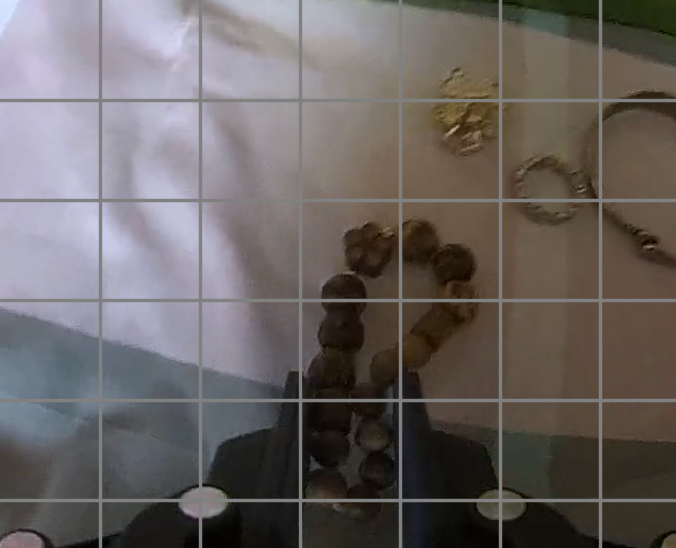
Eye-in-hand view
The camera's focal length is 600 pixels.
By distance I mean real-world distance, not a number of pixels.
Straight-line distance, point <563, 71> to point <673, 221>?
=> 6.2 cm
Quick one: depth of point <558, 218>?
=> 16.4 cm
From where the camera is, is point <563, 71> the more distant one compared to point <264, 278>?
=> yes
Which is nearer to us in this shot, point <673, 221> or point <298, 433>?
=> point <298, 433>
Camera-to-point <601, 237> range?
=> 16.2 cm
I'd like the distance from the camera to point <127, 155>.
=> 16.7 cm
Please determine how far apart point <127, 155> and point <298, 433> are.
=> 10.7 cm
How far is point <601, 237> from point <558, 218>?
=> 1.4 cm
